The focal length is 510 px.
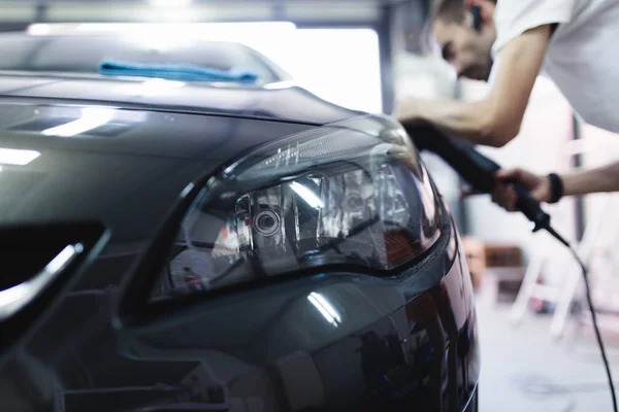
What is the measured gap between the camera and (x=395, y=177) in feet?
2.22

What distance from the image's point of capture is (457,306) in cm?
64

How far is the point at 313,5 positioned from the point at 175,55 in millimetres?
5520

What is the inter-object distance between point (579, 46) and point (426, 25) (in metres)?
0.53

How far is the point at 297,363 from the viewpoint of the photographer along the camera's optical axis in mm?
494

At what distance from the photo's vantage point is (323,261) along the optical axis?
22.5 inches

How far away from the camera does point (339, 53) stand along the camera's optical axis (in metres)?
6.49

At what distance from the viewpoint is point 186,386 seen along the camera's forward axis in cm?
46

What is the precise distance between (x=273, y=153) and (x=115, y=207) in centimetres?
19

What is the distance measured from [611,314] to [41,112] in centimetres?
312

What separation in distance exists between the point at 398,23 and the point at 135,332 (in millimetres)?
6663

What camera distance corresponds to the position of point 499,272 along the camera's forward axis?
403 cm

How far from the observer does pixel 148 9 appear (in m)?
6.16

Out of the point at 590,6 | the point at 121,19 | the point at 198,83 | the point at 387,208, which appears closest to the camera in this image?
the point at 387,208

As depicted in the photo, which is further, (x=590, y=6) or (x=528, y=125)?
(x=528, y=125)

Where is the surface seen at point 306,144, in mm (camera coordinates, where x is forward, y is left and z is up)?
(645, 3, 77)

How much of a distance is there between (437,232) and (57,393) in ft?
1.66

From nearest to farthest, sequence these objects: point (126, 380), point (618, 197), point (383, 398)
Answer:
point (126, 380), point (383, 398), point (618, 197)

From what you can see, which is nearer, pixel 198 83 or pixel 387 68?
pixel 198 83

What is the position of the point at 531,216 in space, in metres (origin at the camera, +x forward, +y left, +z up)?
(1.38, -0.60, -0.03)

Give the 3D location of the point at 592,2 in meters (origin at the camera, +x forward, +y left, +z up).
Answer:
(1.10, -0.61, 0.44)

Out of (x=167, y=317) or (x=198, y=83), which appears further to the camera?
(x=198, y=83)

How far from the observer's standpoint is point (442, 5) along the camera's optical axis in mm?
1434
